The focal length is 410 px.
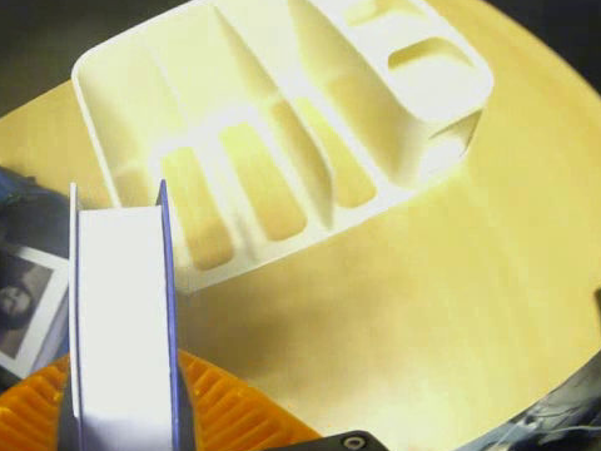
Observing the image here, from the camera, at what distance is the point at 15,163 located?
49.9cm

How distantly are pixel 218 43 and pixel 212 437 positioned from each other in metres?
0.40

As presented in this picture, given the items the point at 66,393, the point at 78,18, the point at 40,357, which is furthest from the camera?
the point at 78,18

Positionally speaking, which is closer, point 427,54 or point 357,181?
point 427,54

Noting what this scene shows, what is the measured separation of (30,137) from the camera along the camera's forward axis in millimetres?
507

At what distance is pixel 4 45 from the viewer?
0.40 m

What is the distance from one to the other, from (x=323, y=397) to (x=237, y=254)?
192mm

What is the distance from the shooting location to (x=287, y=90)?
472mm

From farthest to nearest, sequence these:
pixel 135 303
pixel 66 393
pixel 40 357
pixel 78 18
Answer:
pixel 78 18, pixel 40 357, pixel 135 303, pixel 66 393

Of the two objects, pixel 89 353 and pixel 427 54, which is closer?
pixel 89 353

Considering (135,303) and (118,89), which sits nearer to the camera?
(135,303)

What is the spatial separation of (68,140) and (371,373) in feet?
1.75

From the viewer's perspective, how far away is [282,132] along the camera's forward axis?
0.47 m

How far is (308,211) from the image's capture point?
0.44m

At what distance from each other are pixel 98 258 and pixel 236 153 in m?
0.36

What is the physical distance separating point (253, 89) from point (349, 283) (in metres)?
0.27

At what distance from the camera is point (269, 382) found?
37.3 centimetres

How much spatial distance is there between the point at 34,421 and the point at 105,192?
0.44m

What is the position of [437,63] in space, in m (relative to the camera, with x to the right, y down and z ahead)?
(0.139, -0.148, 0.322)

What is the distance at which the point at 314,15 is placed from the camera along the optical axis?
363 millimetres

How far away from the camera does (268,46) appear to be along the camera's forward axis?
15.93 inches

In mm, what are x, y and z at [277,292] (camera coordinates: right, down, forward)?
(-21, 77, 415)

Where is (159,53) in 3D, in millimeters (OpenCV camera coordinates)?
(-128, -196, 351)
